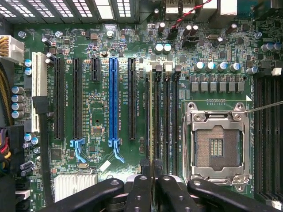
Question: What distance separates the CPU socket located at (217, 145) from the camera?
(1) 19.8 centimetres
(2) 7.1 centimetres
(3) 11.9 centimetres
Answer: (1)

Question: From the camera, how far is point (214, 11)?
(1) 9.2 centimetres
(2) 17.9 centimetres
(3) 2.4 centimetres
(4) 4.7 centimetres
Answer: (2)

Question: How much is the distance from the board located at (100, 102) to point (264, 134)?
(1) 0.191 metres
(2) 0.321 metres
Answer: (1)

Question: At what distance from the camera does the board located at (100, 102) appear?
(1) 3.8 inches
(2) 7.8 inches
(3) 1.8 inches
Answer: (2)

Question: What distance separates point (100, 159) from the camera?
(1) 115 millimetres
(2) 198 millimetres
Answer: (2)

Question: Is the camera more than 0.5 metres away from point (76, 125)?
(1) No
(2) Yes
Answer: (1)

